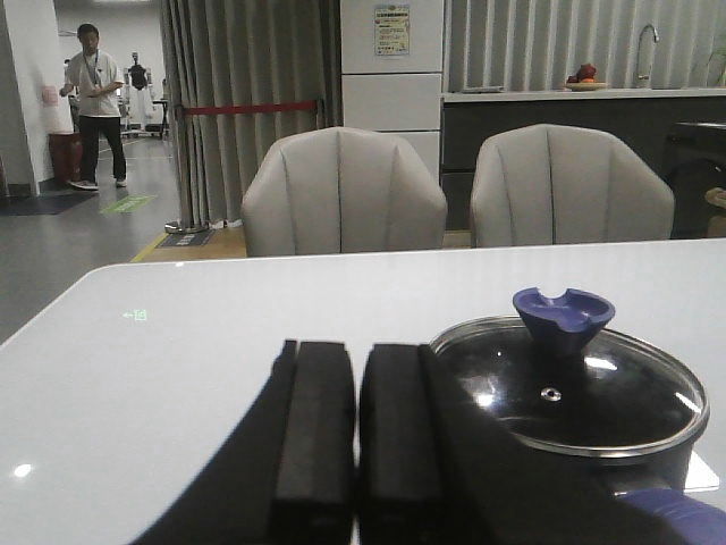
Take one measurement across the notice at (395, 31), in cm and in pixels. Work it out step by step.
Real span ≈ 19.0 cm
Edge pixels: (374, 31), (410, 31)
Span in pixels = 410 - 374 = 36 px
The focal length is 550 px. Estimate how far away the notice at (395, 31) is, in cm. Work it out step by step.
Depth = focal length · real span / span in pixels = 550 · 19.0 / 36 = 290.3 cm
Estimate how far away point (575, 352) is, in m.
0.362
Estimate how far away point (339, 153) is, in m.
1.391
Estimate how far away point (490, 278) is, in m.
0.806
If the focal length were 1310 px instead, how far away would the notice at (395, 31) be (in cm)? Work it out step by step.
Depth = focal length · real span / span in pixels = 1310 · 19.0 / 36 = 691.4 cm
